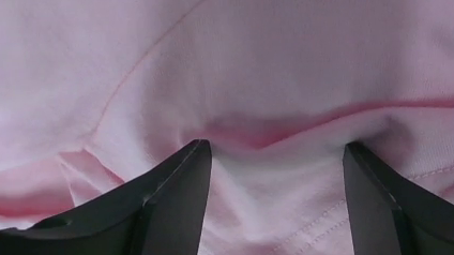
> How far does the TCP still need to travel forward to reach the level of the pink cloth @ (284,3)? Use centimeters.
Roughly 2.1 cm.
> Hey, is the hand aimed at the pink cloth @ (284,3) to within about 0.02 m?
no
